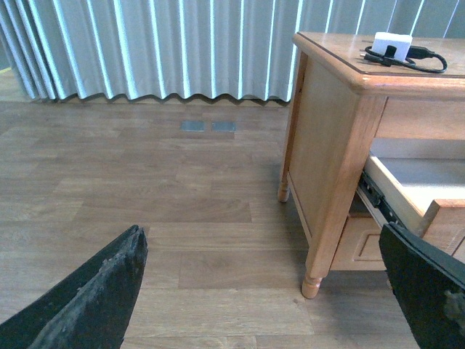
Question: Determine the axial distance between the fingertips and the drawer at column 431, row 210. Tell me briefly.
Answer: Close to 6.7 inches.

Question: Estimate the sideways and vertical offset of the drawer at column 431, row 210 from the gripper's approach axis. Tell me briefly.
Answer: Go 8.0 inches to the right and 4.6 inches down.

